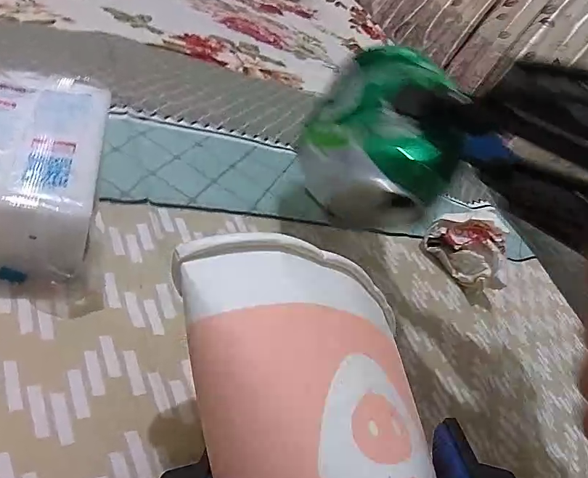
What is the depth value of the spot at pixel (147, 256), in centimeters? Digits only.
17.6

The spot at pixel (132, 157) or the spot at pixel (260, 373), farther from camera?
spot at pixel (132, 157)

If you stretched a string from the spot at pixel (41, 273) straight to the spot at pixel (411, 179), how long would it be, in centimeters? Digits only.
16.9

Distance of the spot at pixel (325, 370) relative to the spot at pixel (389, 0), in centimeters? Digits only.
170.1

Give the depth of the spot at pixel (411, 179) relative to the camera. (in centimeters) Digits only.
21.5

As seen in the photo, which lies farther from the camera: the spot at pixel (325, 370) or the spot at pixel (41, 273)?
spot at pixel (41, 273)

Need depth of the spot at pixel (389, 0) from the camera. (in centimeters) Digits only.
147.4

